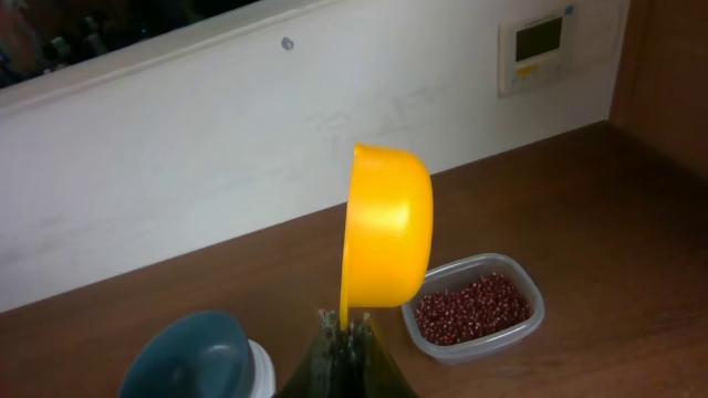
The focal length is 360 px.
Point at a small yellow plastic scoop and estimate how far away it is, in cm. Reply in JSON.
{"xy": [389, 206], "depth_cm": 9.1}
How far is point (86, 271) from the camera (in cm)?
75.1
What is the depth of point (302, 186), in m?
0.719
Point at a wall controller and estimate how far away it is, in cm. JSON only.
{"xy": [554, 44], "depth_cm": 61.7}
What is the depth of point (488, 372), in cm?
44.1
